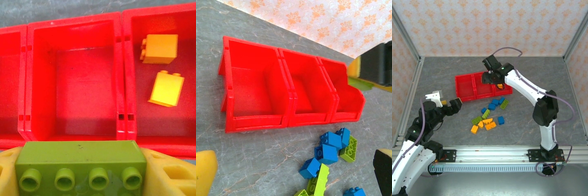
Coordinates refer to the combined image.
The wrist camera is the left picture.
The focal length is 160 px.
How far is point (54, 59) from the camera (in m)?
0.266
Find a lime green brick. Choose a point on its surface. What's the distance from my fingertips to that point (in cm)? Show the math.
Where the fingertips would meet: at (85, 156), depth: about 9.3 cm
Lime green brick: at (81, 161), depth: about 6.8 cm
Forward = object depth - fingertip depth = 6.8 - 9.3 = -2.5 cm
Right of the fingertips: about -0.2 cm
Down from the fingertips: about -0.8 cm
Total distance = sqrt(forward^2 + right^2 + down^2) = sqrt((-2.5)^2 + (-0.2)^2 + (-0.8)^2) = 2.6 cm
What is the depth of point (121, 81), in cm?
17.6
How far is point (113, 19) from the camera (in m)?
0.184
